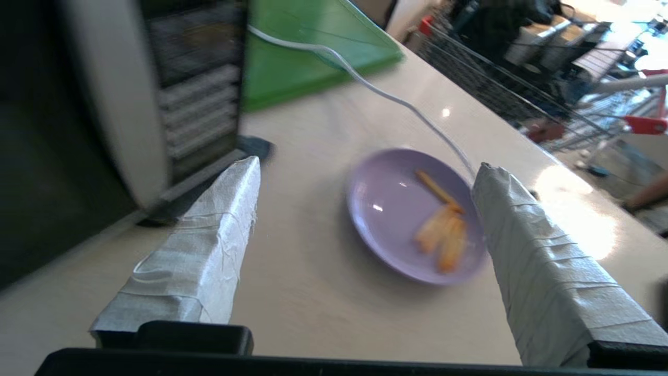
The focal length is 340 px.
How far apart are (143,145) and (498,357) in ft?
1.354

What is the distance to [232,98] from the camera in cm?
26.9

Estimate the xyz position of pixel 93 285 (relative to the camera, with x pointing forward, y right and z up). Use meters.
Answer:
(0.294, -0.213, -0.085)

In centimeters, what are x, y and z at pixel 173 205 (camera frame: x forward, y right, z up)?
(33.2, -16.0, -1.6)

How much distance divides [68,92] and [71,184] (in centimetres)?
7.2

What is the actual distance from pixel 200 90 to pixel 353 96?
1.145ft

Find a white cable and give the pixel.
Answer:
(378,91)

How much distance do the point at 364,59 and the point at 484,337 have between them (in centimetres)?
46.6

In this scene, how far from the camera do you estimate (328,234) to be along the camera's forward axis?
39.1 centimetres

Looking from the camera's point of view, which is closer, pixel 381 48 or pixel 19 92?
pixel 19 92

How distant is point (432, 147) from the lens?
0.545m

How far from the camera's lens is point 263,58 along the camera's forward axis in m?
0.515

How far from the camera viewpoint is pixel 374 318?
1.170 feet

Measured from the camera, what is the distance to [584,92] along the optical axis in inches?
34.25

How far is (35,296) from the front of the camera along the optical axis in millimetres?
277

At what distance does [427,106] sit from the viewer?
1.991ft

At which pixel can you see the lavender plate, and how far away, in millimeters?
(412,214), 456 millimeters

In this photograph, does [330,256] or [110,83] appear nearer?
[110,83]

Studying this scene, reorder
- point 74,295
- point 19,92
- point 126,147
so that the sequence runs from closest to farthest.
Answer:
point 19,92
point 126,147
point 74,295
